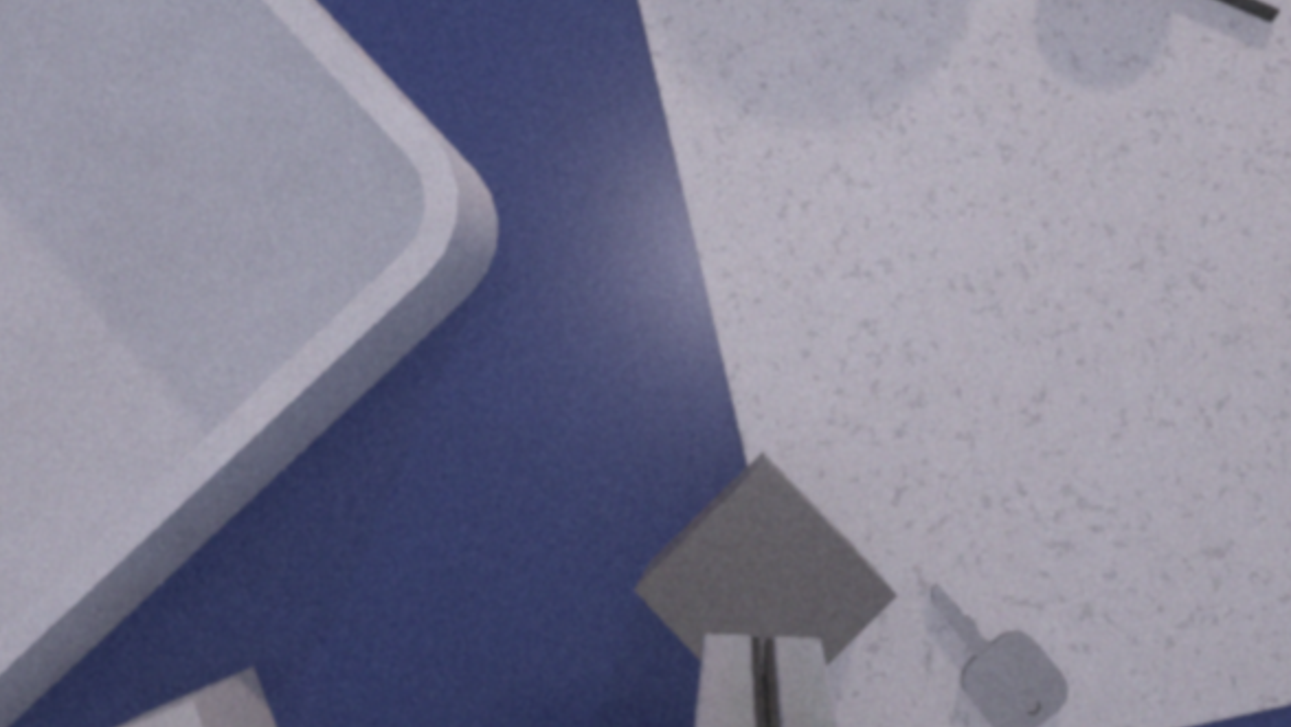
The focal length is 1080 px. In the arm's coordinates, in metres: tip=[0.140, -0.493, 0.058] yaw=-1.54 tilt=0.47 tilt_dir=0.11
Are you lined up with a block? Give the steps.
Block: pixel (765, 569)
Where the gripper would land: (752, 575)
Offset right in the image: about 0.003 m
Offset up in the image: about 0.001 m
Image right, in the arm's axes = (cos(yaw), sin(yaw)) = (cos(-1.54), sin(-1.54)) = (0.031, -1.000)
Image up, in the arm's axes = (-sin(yaw), cos(yaw)) = (1.000, 0.031)
Move = offset right * image right + offset up * image up = 0.003 * (0.031, -1.000) + 0.001 * (1.000, 0.031) = (0.001, -0.003) m
Target = tip + move = (0.140, -0.493) + (0.001, -0.003) = (0.141, -0.496) m
Distance to move = sqrt(0.001^2 + (-0.003)^2) = 0.003 m
Lined up (within 0.02 m)? 0.003 < 0.02, so yes
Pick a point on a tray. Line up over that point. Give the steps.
Tray: pixel (40, 273)
Where the gripper would land: (752, 575)
Offset right in the image: about -0.197 m
Offset up in the image: about 0.067 m
Image right, in the arm's axes = (cos(yaw), sin(yaw)) = (cos(-1.54), sin(-1.54)) = (0.031, -1.000)
Image up, in the arm's axes = (-sin(yaw), cos(yaw)) = (1.000, 0.031)
Move = offset right * image right + offset up * image up = -0.197 * (0.031, -1.000) + 0.067 * (1.000, 0.031) = (0.061, 0.199) m
Target = tip + move = (0.140, -0.493) + (0.061, 0.199) = (0.201, -0.294) m
Distance to move = sqrt(0.061^2 + 0.199^2) = 0.208 m
Already lined up (within 0.02 m)? 0.208 >= 0.02, so no
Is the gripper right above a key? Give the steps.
Key: pixel (1006, 675)
Where the gripper would land: (752, 575)
Offset right in the image: about 0.065 m
Offset up in the image: about -0.028 m
Image right, in the arm's axes = (cos(yaw), sin(yaw)) = (cos(-1.54), sin(-1.54)) = (0.031, -1.000)
Image up, in the arm's axes = (-sin(yaw), cos(yaw)) = (1.000, 0.031)
Move = offset right * image right + offset up * image up = 0.065 * (0.031, -1.000) + (-0.028) * (1.000, 0.031) = (-0.026, -0.066) m
Target = tip + move = (0.140, -0.493) + (-0.026, -0.066) = (0.114, -0.559) m
Distance to move = sqrt((-0.026)^2 + (-0.066)^2) = 0.071 m
Lined up (within 0.02 m)? 0.071 >= 0.02, so no
